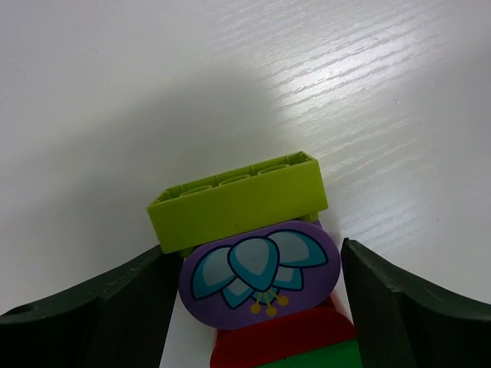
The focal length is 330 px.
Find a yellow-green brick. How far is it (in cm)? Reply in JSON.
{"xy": [250, 198], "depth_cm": 11.6}
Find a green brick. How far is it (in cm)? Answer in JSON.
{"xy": [322, 366], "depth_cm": 13.5}
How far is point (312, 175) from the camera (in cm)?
11.6
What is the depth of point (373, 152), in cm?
14.9
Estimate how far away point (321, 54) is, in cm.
13.7
